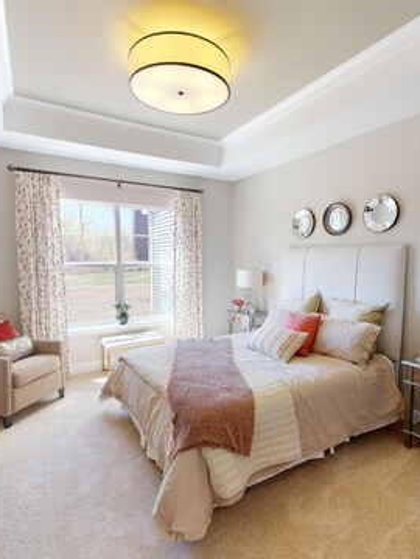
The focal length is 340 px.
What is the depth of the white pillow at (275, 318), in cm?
325.8
